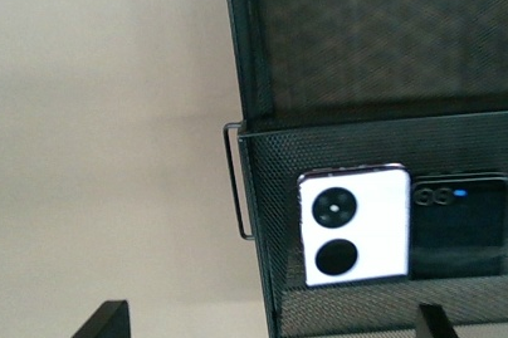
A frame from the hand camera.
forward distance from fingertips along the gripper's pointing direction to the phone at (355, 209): 6.7 inches
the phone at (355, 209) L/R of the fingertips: Right
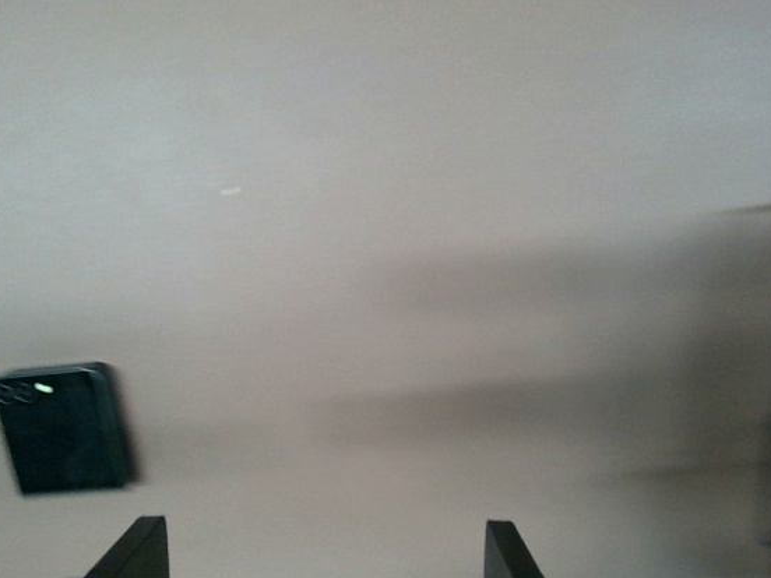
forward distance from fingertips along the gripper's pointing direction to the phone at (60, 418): 6.5 inches
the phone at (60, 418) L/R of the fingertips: Left
